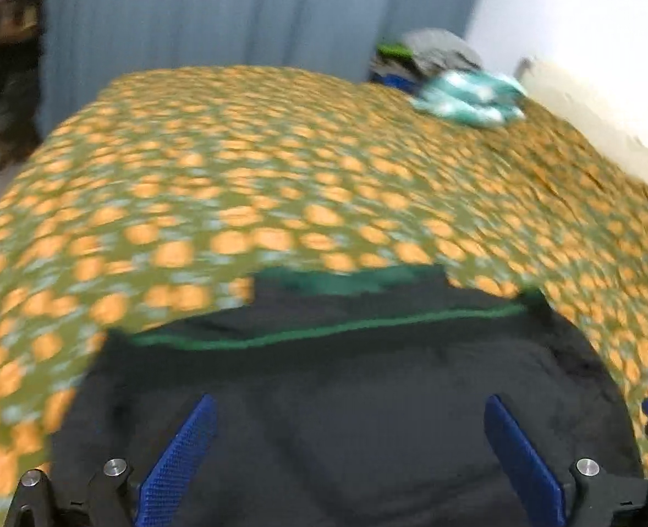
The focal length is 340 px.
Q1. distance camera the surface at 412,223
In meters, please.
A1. approx. 0.53 m

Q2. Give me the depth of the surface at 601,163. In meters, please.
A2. approx. 0.94 m

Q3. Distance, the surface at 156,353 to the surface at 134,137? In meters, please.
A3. approx. 0.63 m

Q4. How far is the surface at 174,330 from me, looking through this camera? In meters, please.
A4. approx. 0.25 m

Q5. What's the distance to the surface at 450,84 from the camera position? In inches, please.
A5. approx. 56 in

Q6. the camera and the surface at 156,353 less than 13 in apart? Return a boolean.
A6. true

